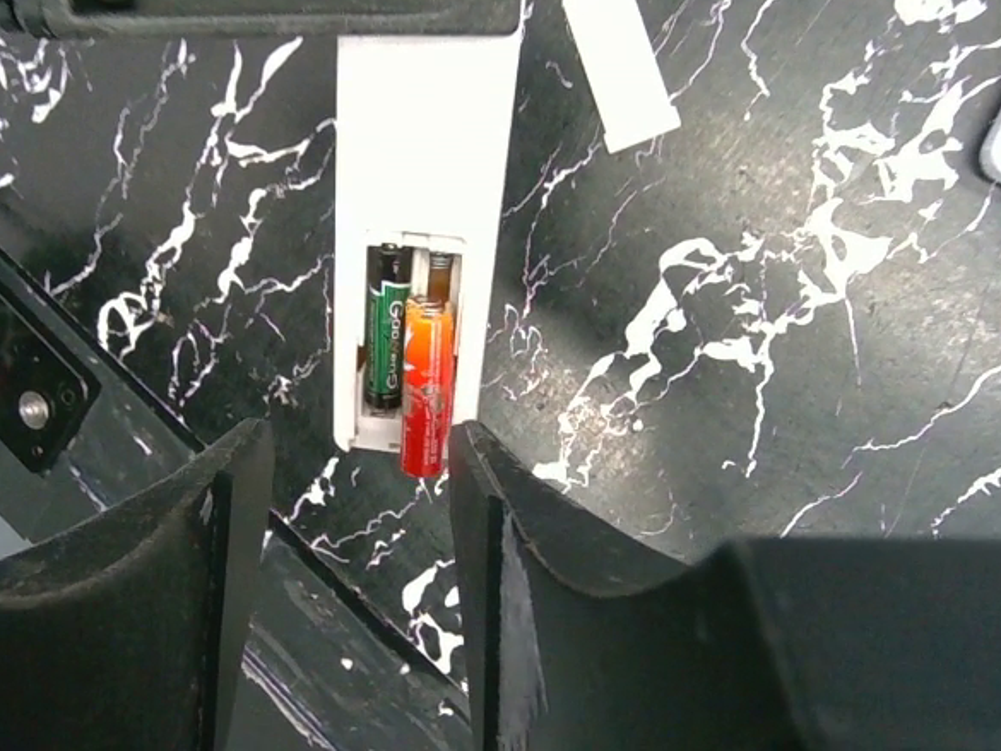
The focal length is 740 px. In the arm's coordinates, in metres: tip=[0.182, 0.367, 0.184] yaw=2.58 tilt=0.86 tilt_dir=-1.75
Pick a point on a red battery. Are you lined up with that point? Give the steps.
Red battery: pixel (426, 315)
Where the gripper would land, going straight down: (406, 413)
Gap right in the picture ≈ 0.007 m
Gap up in the picture ≈ 0.023 m
Picture right, in the arm's axes = (cos(yaw), sin(yaw)) = (cos(2.58), sin(2.58)) = (-0.846, 0.533)
Picture up, in the arm's axes = (-sin(yaw), cos(yaw)) = (-0.533, -0.846)
Move = gap right × picture right + gap up × picture up = 0.007 × (-0.846, 0.533) + 0.023 × (-0.533, -0.846) = (-0.018, -0.016) m
New position = tip + move = (0.182, 0.367) + (-0.018, -0.016) = (0.164, 0.351) m
Length of the move = √((-0.018)² + (-0.016)²) = 0.024 m
Lined up (within 0.02 m)? 0.024 ≥ 0.02, so no
